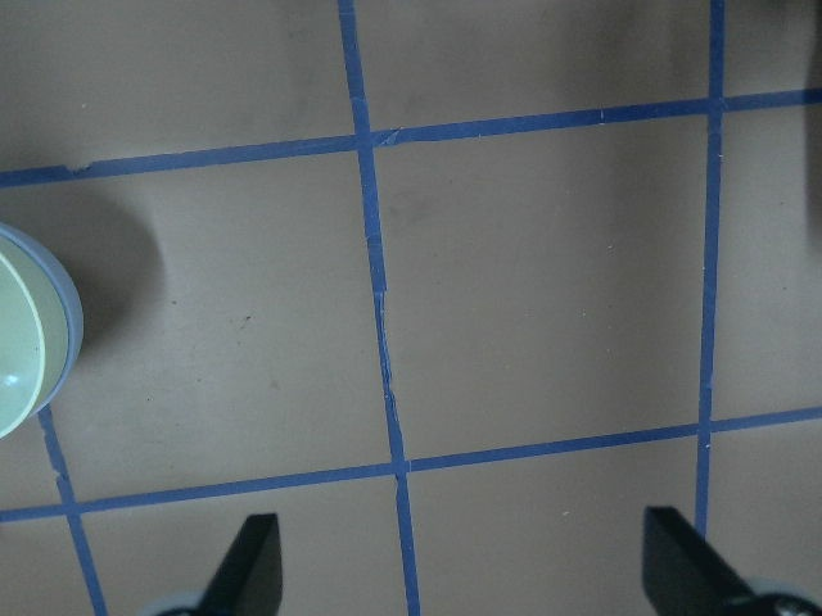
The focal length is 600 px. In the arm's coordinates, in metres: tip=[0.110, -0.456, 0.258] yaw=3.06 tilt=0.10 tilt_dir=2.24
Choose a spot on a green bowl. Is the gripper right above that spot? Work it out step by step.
Green bowl: pixel (41, 352)
Going straight down, the gripper lands at: (406, 322)
Error right in the image ≈ -0.207 m
Error up in the image ≈ 0.006 m, ignoring height (the point only appears below the landing spot because of the viewpoint)
Image right, in the arm's axes = (cos(yaw), sin(yaw)) = (cos(3.06), sin(3.06)) = (-0.997, 0.082)
Image up, in the arm's axes = (-sin(yaw), cos(yaw)) = (-0.082, -0.997)
Move = error right × image right + error up × image up = -0.207 × (-0.997, 0.082) + 0.006 × (-0.082, -0.997) = (0.206, -0.023) m
New position = tip + move = (0.110, -0.456) + (0.206, -0.023) = (0.316, -0.479) m
Length of the move = √(0.206² + (-0.023)²) = 0.207 m
Lined up (within 0.02 m)? 0.207 ≥ 0.02, so no
